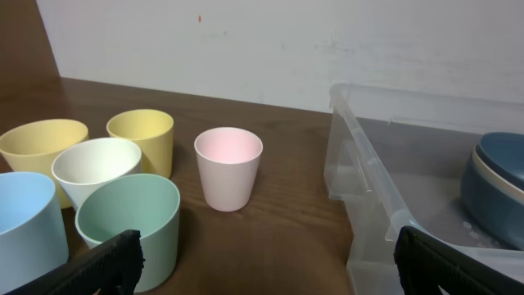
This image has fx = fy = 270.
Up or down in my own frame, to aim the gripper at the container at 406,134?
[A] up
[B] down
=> B
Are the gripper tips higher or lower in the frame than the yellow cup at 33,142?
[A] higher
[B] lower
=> B
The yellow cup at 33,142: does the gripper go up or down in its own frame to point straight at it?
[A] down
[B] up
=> A
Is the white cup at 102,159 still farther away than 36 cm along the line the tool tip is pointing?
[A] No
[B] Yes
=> A
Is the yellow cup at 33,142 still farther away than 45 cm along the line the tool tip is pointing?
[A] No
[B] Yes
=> A
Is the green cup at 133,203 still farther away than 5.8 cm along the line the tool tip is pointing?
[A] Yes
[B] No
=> A
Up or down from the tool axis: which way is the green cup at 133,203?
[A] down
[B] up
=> A
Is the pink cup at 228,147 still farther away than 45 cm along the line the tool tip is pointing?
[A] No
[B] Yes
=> A
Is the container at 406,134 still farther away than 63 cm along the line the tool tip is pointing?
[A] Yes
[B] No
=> B
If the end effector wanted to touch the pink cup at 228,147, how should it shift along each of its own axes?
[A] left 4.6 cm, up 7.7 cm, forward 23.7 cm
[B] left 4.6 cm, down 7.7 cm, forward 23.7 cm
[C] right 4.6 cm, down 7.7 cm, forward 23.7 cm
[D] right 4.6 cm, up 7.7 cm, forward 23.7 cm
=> B
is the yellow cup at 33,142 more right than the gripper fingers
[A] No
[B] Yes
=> A
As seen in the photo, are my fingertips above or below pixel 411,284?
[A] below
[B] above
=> B
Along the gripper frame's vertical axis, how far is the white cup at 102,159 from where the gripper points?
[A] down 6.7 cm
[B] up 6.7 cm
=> A
